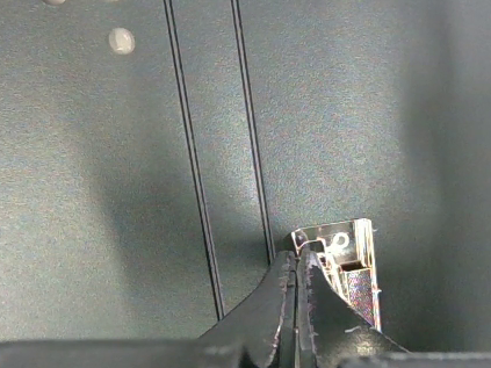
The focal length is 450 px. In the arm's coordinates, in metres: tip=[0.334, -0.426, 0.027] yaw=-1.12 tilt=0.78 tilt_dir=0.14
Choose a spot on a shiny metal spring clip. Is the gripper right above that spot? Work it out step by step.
Shiny metal spring clip: pixel (338, 260)
Where the gripper would land: (289, 260)
Gap right in the picture ≈ 0.017 m
Gap up in the picture ≈ -0.002 m
Picture right, in the arm's axes = (cos(yaw), sin(yaw)) = (cos(-1.12), sin(-1.12)) = (0.436, -0.900)
Picture up, in the arm's axes = (-sin(yaw), cos(yaw)) = (0.900, 0.436)
Move = gap right * picture right + gap up * picture up = 0.017 * (0.436, -0.900) + (-0.002) * (0.900, 0.436) = (0.006, -0.016) m
Target = tip + move = (0.334, -0.426) + (0.006, -0.016) = (0.340, -0.442) m
Length of the move = sqrt(0.006^2 + (-0.016)^2) = 0.017 m
Lined up (within 0.02 m)? 0.017 < 0.02, so yes
